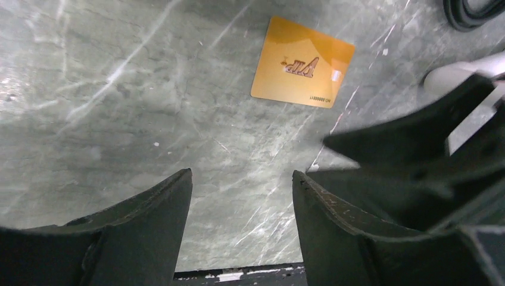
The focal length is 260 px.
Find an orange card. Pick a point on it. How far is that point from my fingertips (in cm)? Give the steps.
Where the fingertips would meet: pixel (241, 174), depth ≈ 14.9 cm
Orange card: pixel (305, 58), depth ≈ 18.9 cm
Forward = object depth - fingertip depth = 18.9 - 14.9 = 4.0 cm
Right of the fingertips ≈ 4.6 cm
Down from the fingertips ≈ -8.1 cm
Total distance = sqrt(forward^2 + right^2 + down^2) = sqrt(4.0^2 + 4.6^2 + (-8.1)^2) = 10.1 cm
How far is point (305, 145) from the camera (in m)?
0.233
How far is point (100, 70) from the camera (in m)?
0.131
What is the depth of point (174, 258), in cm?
11.8
